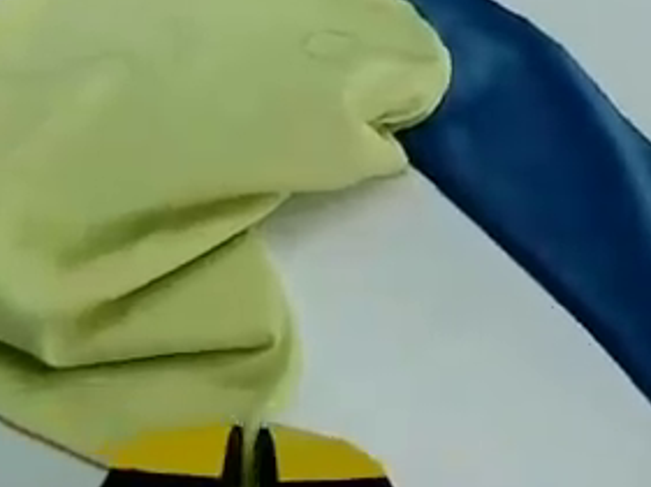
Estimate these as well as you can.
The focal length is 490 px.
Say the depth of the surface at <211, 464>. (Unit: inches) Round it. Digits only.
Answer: 4
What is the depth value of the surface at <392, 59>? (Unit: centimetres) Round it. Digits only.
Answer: 21
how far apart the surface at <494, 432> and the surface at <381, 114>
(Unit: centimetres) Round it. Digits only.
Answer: 12
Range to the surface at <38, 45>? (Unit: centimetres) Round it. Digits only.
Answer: 24
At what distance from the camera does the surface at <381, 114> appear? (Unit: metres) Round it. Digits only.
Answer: 0.18
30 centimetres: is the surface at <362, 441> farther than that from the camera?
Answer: Nope.
